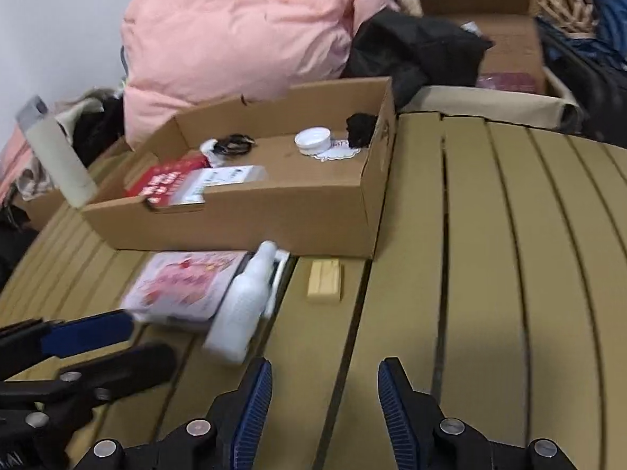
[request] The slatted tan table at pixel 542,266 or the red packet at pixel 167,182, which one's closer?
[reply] slatted tan table
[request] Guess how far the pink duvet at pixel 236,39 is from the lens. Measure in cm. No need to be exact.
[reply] 33
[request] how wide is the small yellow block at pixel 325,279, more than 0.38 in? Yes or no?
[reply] Yes
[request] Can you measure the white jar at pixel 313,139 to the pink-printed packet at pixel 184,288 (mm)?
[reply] 210
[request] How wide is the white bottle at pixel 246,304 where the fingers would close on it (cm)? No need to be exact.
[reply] 3
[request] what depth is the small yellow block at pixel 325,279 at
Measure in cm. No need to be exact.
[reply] 22
